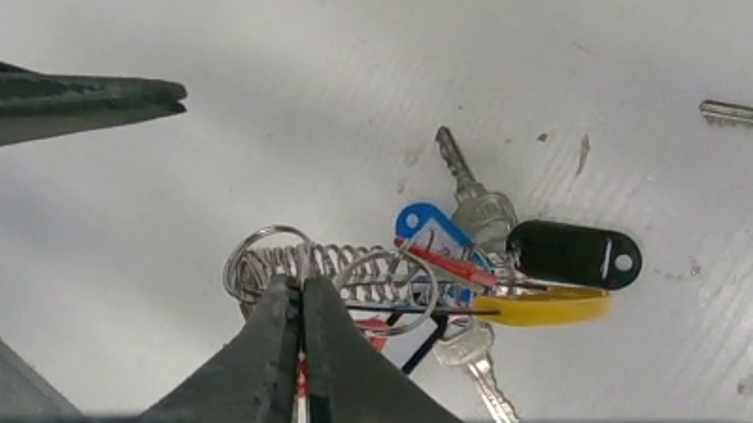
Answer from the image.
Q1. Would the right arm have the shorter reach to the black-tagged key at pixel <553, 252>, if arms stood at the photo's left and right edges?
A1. yes

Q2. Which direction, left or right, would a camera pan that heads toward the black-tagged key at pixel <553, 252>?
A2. right

